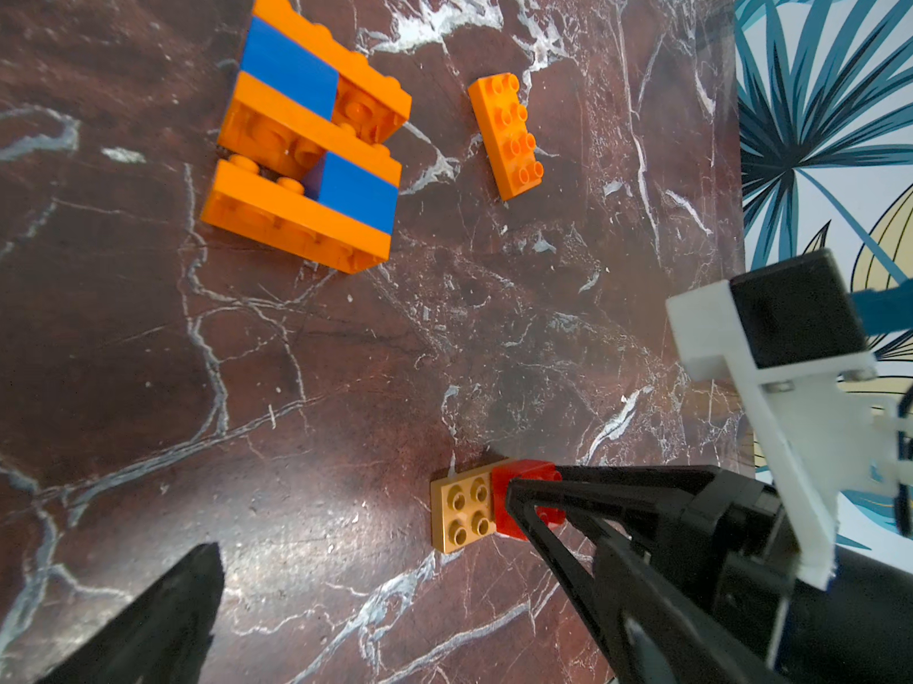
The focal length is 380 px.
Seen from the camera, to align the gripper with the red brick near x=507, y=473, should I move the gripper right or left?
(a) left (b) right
b
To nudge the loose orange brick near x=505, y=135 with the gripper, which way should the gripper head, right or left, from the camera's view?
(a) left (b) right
b
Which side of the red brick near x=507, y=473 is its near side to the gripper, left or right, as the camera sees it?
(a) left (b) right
a
